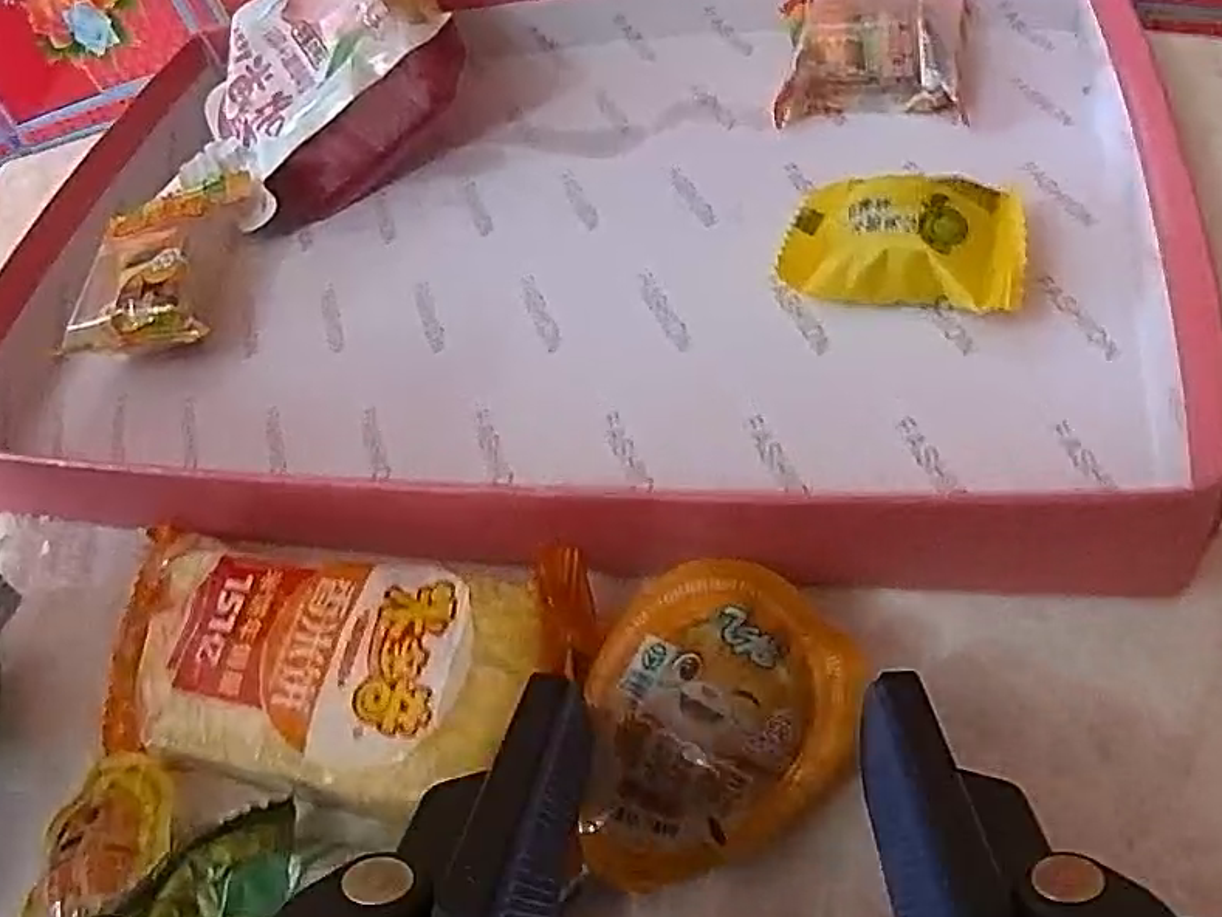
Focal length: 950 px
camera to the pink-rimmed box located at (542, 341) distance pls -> 18.8 cm
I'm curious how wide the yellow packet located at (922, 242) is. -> 2.4 cm
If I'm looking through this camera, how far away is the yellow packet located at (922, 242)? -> 16.4 cm
